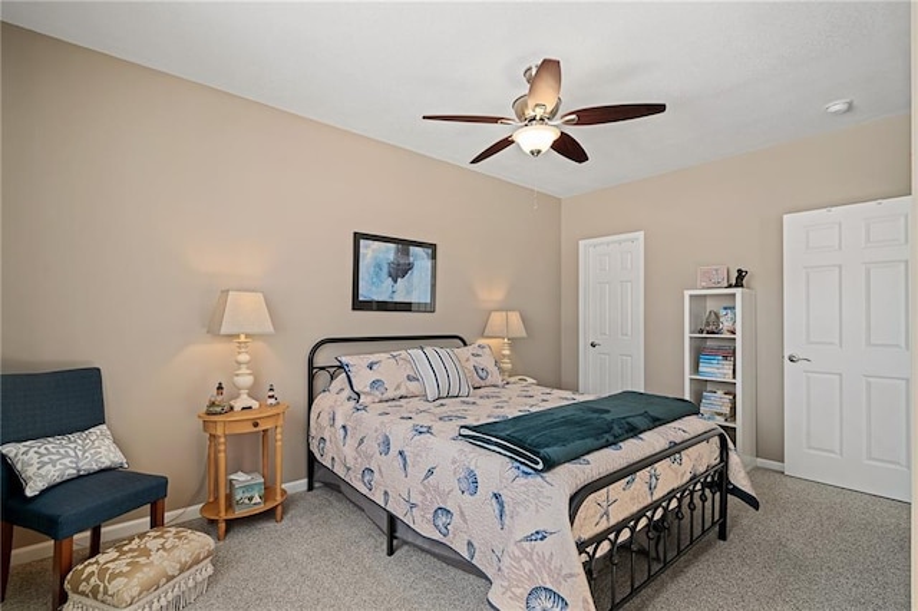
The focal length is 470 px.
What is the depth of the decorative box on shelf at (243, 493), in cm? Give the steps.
Opposite edges: (240, 471), (240, 510)
True size: about 23.8 cm
Size in pixels = 510 - 471 = 39 px
Distance = focal length * true size / size in pixels = 470 * 23.8 / 39 = 286.8 cm
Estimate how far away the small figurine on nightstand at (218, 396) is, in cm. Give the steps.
Opposite edges: (220, 381), (220, 414)
True size: about 20.3 cm
Size in pixels = 414 - 381 = 33 px
Distance = focal length * true size / size in pixels = 470 * 20.3 / 33 = 289.1 cm
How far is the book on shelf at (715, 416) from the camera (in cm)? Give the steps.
Opposite edges: (699, 413), (735, 420)
True size: about 32.0 cm
Size in pixels = sqrt((735 - 699)^2 + (420 - 413)^2) = 37 px
Distance = focal length * true size / size in pixels = 470 * 32.0 / 37 = 406.5 cm
